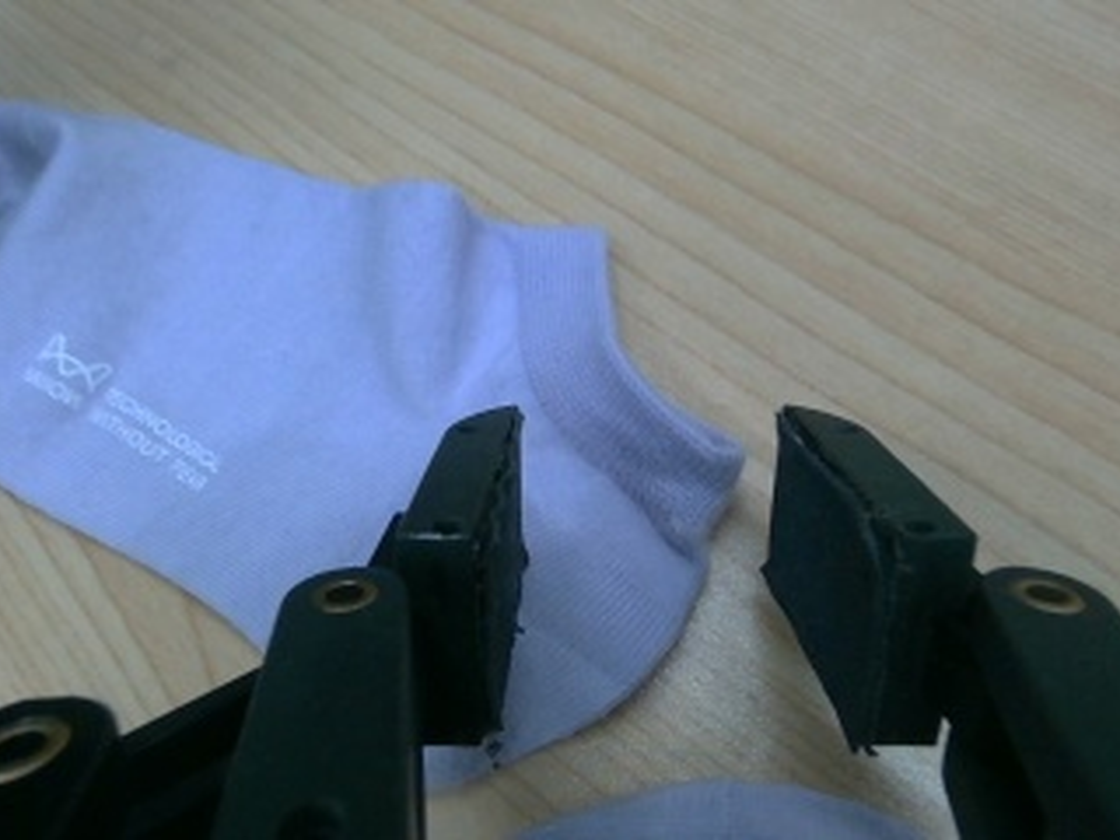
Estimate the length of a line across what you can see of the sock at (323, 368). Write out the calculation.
Real span ≈ 8.3 cm
Edges: (175, 584), (447, 189)
Apparent span = √((447 − 175)² + (584 − 189)²) = 480 px
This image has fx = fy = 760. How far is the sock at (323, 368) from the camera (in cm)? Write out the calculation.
Depth = focal length × real span / apparent span = 760 × 8.3 / 480 = 13.1 cm
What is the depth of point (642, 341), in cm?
13.8
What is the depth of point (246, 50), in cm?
18.8
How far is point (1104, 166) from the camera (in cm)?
14.4
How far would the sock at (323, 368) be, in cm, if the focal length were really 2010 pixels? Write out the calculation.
Depth = focal length × real span / apparent span = 2010 × 8.3 / 480 = 34.8 cm
